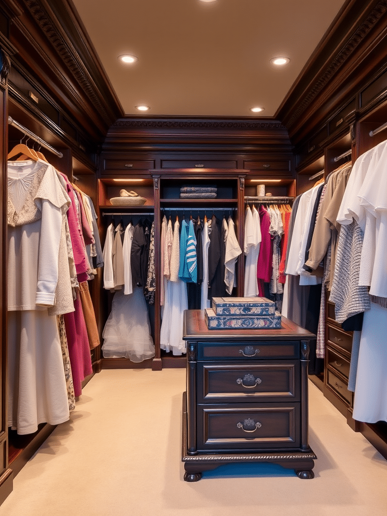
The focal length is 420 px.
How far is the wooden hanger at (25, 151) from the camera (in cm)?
276.8
